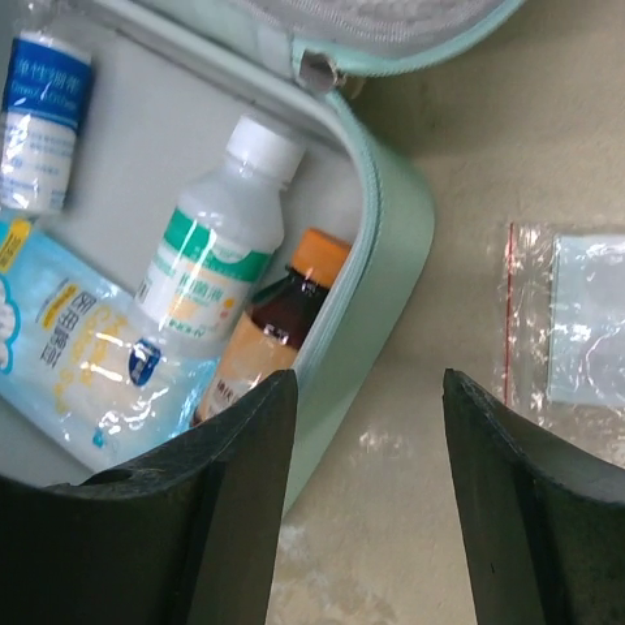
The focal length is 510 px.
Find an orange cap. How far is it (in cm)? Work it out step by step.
Location: (319, 257)
Edge pixels: (309, 278), (330, 236)
Size in the image = √((330 − 309)² + (278 − 236)²) = 47 px
True size ≈ 1.8 cm
Depth = focal length × true size / size in the image = 510 × 1.8 / 47 = 19.5 cm
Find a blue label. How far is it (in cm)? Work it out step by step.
Location: (47, 83)
Edge pixels: (38, 116), (57, 51)
Size in the image = √((57 − 38)² + (116 − 51)²) = 68 px
True size ≈ 3.1 cm
Depth = focal length × true size / size in the image = 510 × 3.1 / 68 = 23.2 cm
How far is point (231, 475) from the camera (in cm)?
8.3
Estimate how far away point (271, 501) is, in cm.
11.5
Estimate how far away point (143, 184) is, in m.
0.262
